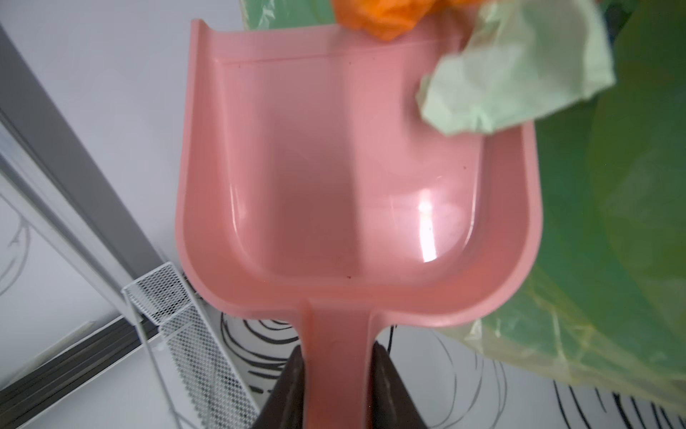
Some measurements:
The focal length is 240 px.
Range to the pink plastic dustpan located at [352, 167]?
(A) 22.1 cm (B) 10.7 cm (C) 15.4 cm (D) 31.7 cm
B
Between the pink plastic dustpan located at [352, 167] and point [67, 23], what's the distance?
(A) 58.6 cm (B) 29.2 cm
B
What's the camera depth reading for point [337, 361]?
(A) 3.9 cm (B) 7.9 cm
B
